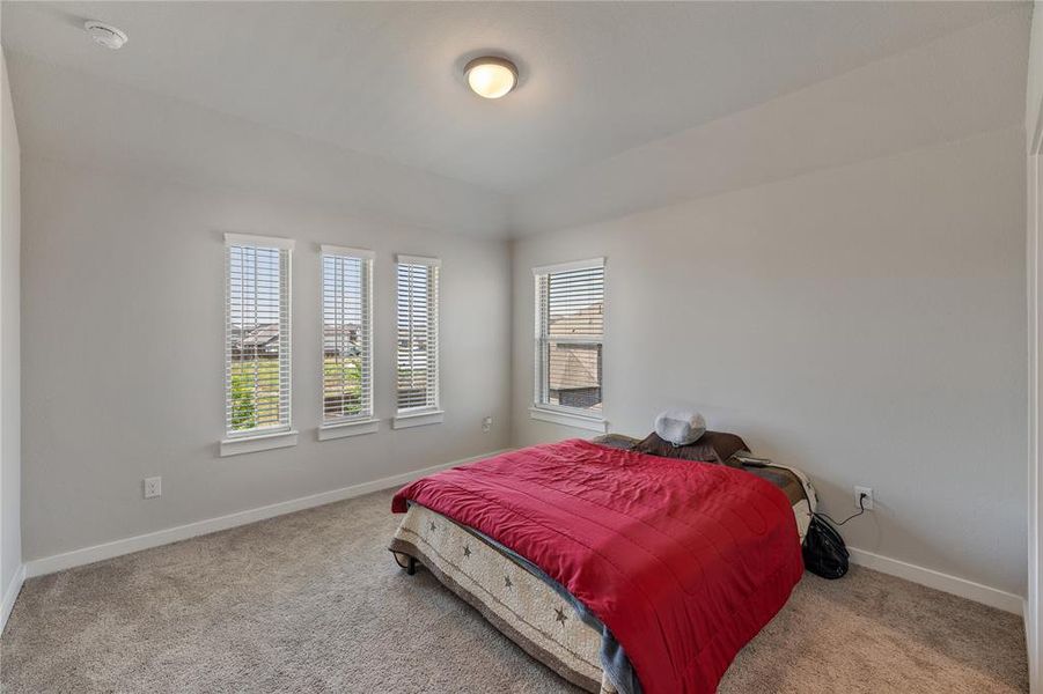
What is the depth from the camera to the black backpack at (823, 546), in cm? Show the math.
Opposite edges: (824, 515), (824, 579)
Real size parallel to the image plane ≈ 36.5 cm
Size in pixels = 579 - 515 = 64 px
Focal length ≈ 460 px
Distance = focal length × real size / size in pixels = 460 × 36.5 / 64 = 262.3 cm
